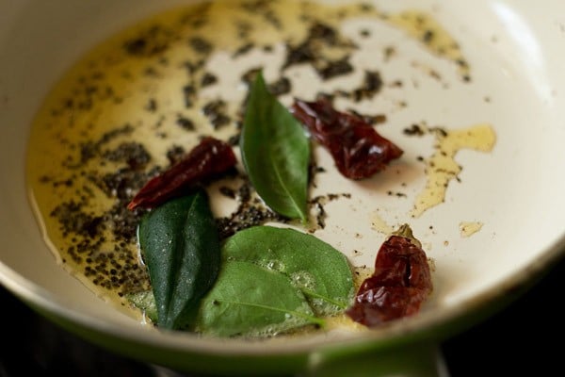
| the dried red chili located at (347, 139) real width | 1.2 cm. |
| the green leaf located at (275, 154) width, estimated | 1.6 cm. |
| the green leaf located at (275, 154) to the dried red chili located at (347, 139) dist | 1.8 cm. |
